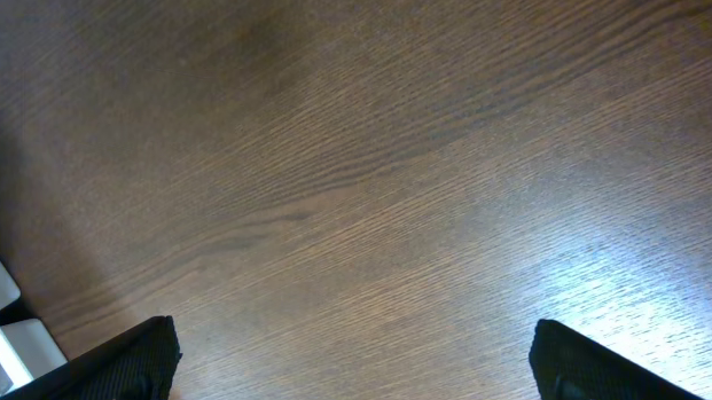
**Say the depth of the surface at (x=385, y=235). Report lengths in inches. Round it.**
The camera is 10 inches from the surface at (x=385, y=235).

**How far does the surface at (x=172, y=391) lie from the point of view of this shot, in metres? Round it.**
Looks like 0.32 metres.

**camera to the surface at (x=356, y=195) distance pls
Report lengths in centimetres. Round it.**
It's about 26 centimetres away.

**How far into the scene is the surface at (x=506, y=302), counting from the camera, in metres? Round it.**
0.26 metres.

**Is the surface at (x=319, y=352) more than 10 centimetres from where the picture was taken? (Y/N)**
Y

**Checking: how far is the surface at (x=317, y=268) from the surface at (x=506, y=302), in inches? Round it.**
approx 5 inches

